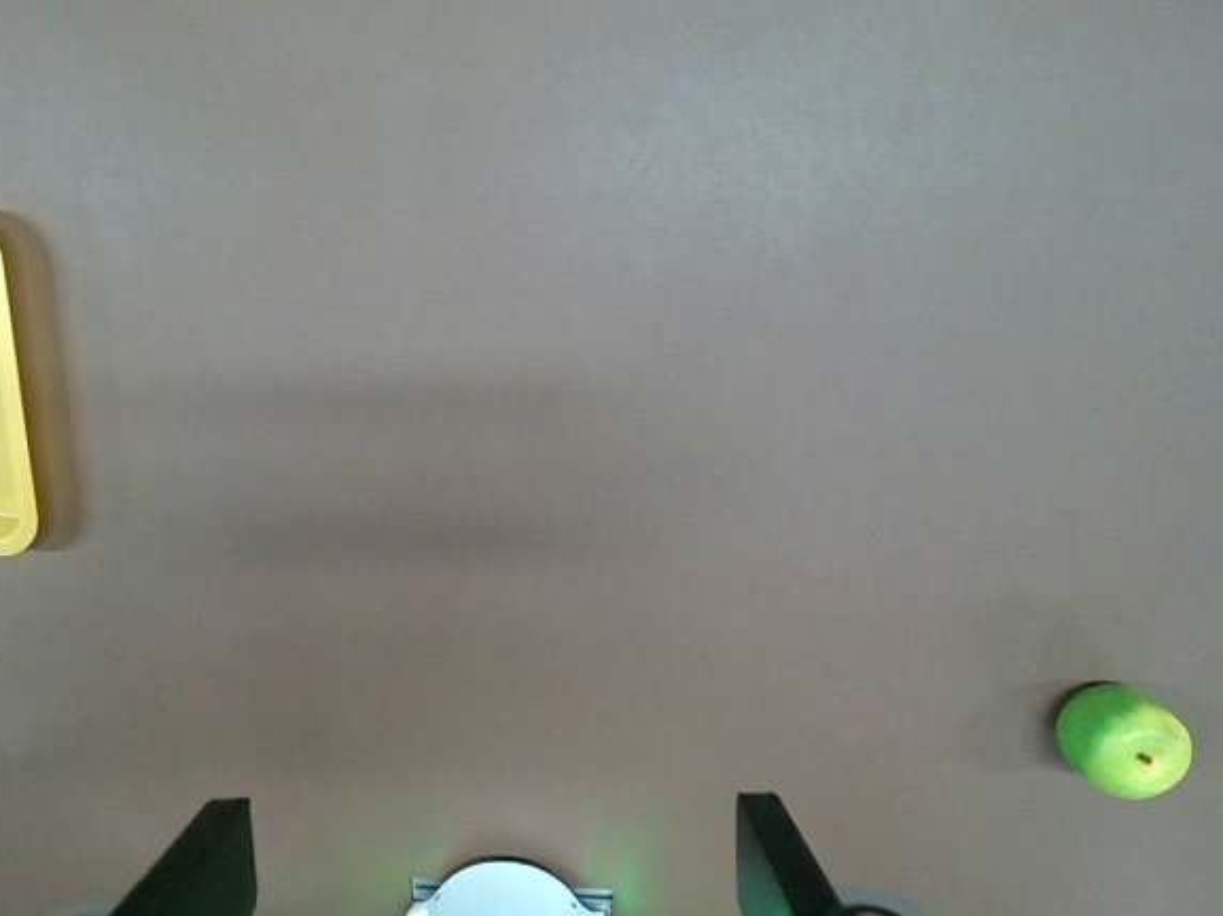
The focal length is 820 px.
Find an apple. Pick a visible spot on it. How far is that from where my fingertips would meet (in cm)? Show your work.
Where the fingertips would meet: at (495, 811), depth: about 16.4 cm
Apple: at (1122, 741), depth: about 60.1 cm
Ahead = object depth - fingertip depth = 60.1 - 16.4 = 43.7 cm
Right of the fingertips: about 43.4 cm
Down from the fingertips: about 11.0 cm
Distance = sqrt(ahead^2 + right^2 + down^2) = sqrt(43.7^2 + 43.4^2 + 11.0^2) = 62.6 cm
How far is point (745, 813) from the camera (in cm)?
13.8
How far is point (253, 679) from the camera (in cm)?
70.2
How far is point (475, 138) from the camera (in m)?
0.56
